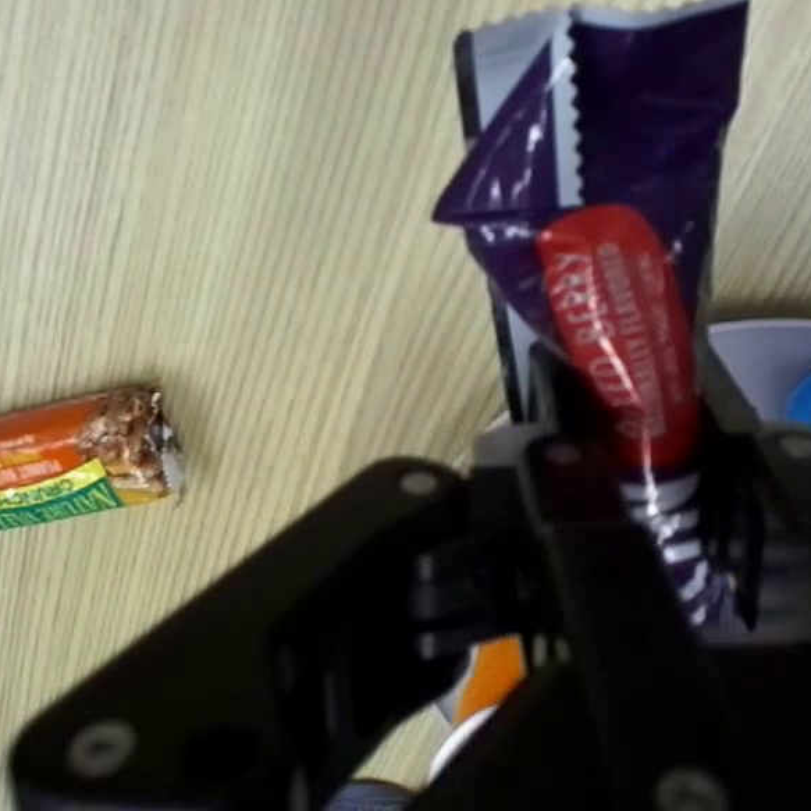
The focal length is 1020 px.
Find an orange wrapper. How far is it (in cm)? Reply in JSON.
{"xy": [20, 461], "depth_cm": 37.6}
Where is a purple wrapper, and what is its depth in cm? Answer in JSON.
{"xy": [604, 228], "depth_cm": 13.1}
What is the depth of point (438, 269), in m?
0.351
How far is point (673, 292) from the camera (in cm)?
13.5
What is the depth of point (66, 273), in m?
0.365
